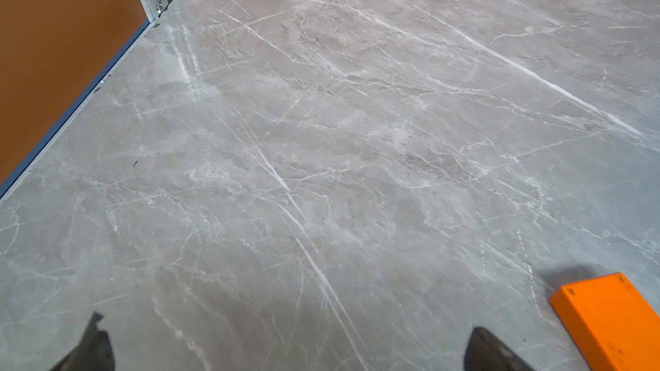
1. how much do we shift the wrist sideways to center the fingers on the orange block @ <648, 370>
Right: 0.130 m
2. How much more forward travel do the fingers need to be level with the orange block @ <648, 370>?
About 0.020 m
